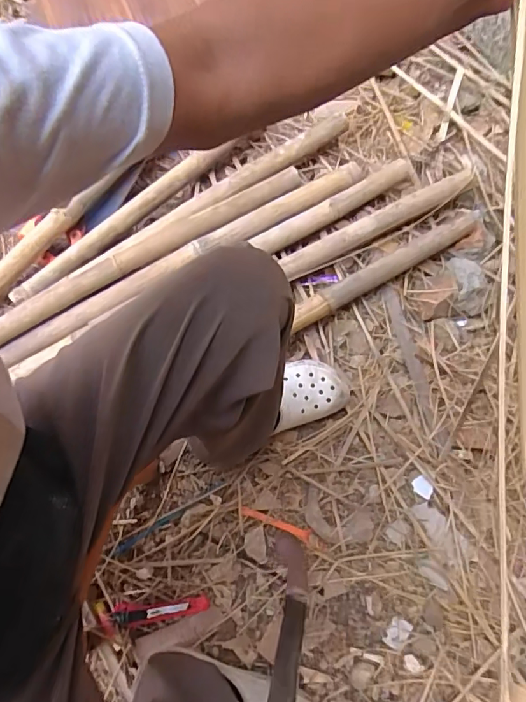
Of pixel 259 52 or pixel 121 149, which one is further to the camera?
pixel 259 52

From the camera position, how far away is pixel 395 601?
78.2 centimetres

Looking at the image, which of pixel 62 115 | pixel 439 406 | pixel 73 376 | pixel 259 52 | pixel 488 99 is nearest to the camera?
pixel 62 115

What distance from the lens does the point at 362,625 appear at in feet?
2.535

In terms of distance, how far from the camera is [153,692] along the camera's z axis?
0.600 metres

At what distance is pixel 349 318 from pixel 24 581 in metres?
0.657

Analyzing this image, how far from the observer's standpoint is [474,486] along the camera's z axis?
0.826 meters

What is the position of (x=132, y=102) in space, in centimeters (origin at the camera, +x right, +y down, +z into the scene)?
(-7.1, -13.6, 26.5)

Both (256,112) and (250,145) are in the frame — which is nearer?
(256,112)

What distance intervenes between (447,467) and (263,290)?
0.553 m

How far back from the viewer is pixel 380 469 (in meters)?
0.840

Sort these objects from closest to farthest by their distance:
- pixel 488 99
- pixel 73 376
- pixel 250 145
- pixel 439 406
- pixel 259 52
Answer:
pixel 259 52 → pixel 73 376 → pixel 439 406 → pixel 250 145 → pixel 488 99

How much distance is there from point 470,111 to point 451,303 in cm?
50.1

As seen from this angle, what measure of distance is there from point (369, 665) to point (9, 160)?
81.5 cm

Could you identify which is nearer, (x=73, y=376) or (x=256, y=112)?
(x=256, y=112)

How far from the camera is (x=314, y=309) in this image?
845mm

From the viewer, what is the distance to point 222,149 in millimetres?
938

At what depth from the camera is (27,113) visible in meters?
0.230

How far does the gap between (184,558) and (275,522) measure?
15.7 centimetres

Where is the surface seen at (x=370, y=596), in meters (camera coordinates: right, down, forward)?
(0.174, 0.398, 0.786)

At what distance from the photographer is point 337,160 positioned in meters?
0.956

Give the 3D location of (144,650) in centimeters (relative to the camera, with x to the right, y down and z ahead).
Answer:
(-18.0, 45.2, 73.3)

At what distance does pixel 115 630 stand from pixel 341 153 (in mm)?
919
